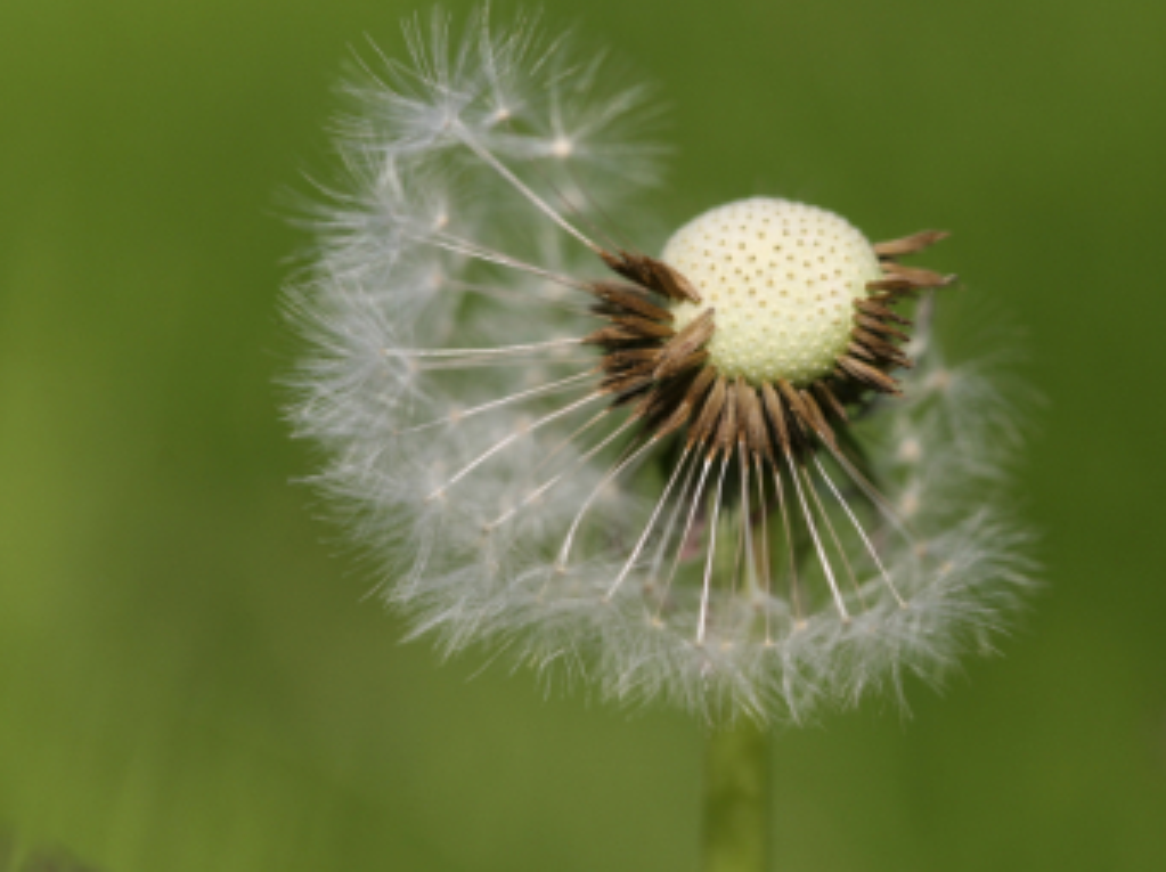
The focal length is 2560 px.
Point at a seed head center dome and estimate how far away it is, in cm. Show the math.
Location: (774, 285)
Endpoints: (675, 234), (853, 329)
Apparent size = √((853 − 675)² + (329 − 234)²) = 202 px
True size ≈ 1.1 cm
Depth = focal length × true size ÷ apparent size = 2560 × 1.1 ÷ 202 = 13.9 cm
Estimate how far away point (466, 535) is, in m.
0.150
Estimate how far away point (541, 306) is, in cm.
16.9
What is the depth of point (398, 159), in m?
0.161
